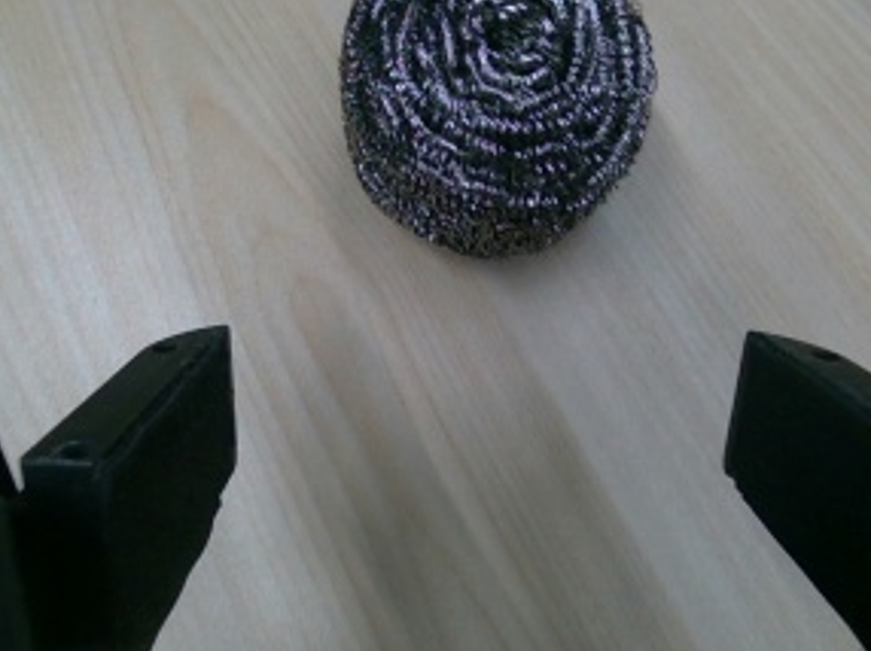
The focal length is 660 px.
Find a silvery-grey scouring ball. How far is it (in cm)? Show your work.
Location: (497, 98)
Opposite edges: (342, 103), (650, 103)
Apparent size = 650 - 342 = 308 px
True size ≈ 5.6 cm
Distance = focal length * true size / apparent size = 660 * 5.6 / 308 = 12.0 cm
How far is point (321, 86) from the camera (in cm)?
15.6
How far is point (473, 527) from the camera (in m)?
0.135
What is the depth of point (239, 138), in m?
0.153
